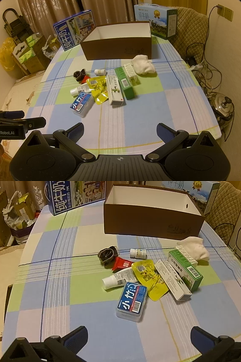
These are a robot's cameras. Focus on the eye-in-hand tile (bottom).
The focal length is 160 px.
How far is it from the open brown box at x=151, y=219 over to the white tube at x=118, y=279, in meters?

0.246 meters.

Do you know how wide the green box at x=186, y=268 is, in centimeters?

4.2 centimeters.

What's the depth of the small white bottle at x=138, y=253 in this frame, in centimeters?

45.6 centimeters.

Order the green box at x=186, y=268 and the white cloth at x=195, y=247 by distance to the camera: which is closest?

The green box.

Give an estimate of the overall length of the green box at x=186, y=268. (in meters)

0.123 meters.

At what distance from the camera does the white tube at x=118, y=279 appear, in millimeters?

384 millimeters.

